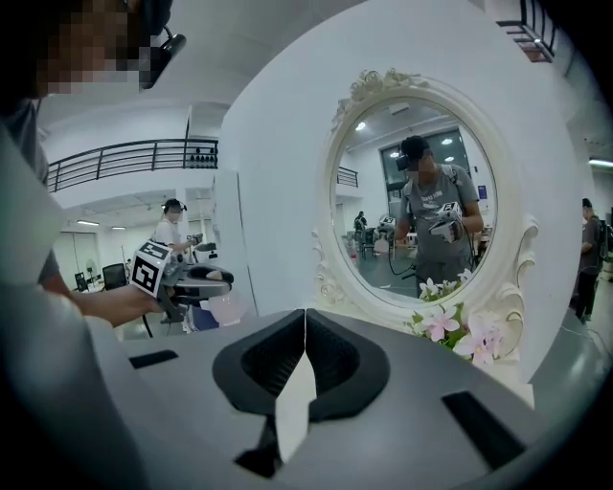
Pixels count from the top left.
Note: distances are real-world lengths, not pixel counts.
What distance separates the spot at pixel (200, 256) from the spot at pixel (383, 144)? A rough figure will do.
294 cm
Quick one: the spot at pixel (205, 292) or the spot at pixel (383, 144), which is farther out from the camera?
The spot at pixel (383, 144) is further.
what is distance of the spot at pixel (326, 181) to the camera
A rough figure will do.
Approximately 47 cm.
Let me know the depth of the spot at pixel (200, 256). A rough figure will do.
It's 227 cm away.
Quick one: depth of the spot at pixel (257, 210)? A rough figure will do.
Depth: 105 cm.
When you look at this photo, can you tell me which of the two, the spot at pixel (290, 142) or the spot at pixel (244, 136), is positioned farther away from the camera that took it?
the spot at pixel (244, 136)
